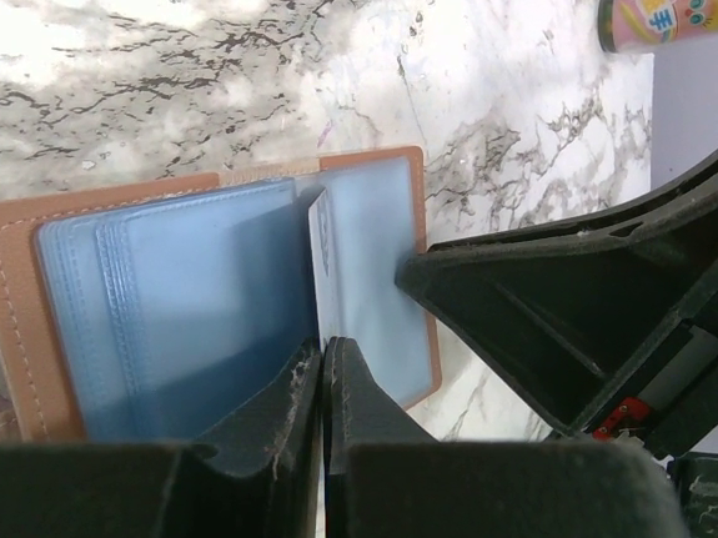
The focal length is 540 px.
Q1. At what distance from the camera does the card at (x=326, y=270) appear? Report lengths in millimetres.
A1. 172 millimetres

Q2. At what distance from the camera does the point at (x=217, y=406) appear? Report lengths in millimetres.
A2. 144 millimetres

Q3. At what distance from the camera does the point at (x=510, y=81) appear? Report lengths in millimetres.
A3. 275 millimetres

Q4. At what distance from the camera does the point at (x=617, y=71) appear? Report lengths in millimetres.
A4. 412 millimetres

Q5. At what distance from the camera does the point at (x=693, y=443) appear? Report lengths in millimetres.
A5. 148 millimetres

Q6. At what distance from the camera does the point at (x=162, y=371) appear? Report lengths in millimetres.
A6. 130 millimetres

